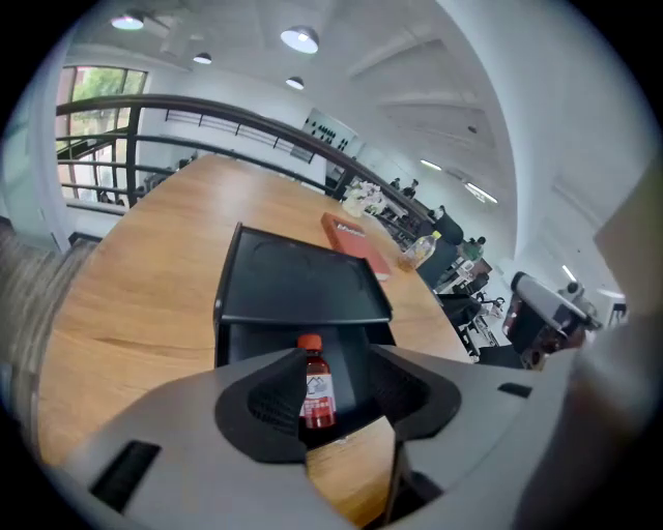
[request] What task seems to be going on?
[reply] Handling a small bottle at a black container
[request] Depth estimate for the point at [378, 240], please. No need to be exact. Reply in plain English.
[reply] I'd say 74 centimeters.
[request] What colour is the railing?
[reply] The railing is dark grey or black.
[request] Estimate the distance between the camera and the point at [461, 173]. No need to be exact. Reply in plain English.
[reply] Estimated at 398 centimeters.
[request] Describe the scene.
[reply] A gripper reaches over a wooden table holding a black container, a small bottle with a red cap, a book, a clear bottle and some flowers. Behind the table is a dark railing, with an open office area beyond it. Round lamps hang from the white ceiling.
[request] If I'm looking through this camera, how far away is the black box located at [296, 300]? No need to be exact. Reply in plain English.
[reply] Somewhere near 18 centimeters.
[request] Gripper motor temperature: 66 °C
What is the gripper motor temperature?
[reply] The gripper motor temperature is 66 °C.
